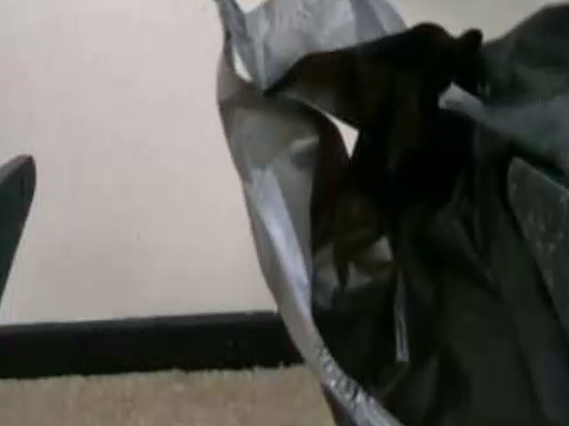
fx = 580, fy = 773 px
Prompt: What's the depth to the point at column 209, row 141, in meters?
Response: About 0.540 meters.

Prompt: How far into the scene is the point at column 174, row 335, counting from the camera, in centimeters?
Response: About 62.8 centimeters.

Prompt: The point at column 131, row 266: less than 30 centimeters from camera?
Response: No.

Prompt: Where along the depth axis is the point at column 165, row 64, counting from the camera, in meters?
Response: About 0.500 meters.

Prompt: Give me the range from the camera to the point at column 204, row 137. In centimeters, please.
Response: About 53.7 centimeters.

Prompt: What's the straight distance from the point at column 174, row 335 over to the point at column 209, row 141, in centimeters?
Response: About 18.2 centimeters.

